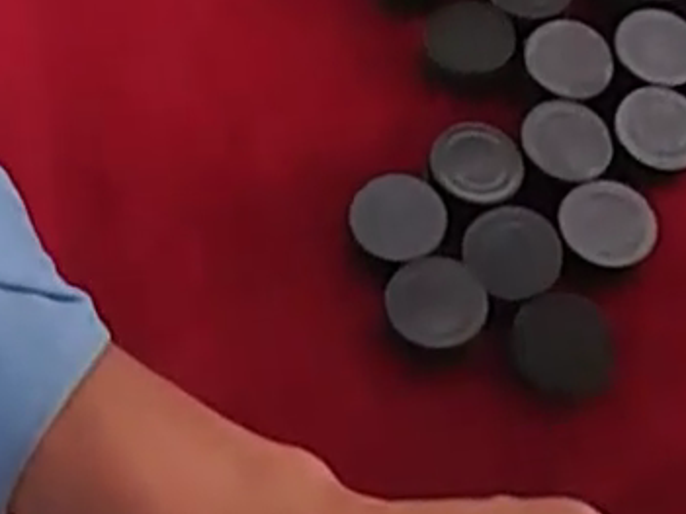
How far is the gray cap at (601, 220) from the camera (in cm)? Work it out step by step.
Edge pixels: (557, 225), (658, 225)
True size ≈ 3.4 cm
Size in the image = 658 − 557 = 101 px
Focal length ≈ 1230 px
Depth = focal length × true size ÷ size in the image = 1230 × 3.4 ÷ 101 = 41.4 cm
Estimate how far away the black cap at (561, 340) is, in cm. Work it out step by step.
Edge pixels: (560, 290), (560, 404)
True size ≈ 3.7 cm
Size in the image = 404 − 290 = 114 px
Depth = focal length × true size ÷ size in the image = 1230 × 3.7 ÷ 114 = 39.9 cm
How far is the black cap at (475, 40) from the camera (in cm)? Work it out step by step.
Edge pixels: (422, 40), (517, 40)
True size ≈ 3.6 cm
Size in the image = 517 − 422 = 95 px
Depth = focal length × true size ÷ size in the image = 1230 × 3.6 ÷ 95 = 46.6 cm
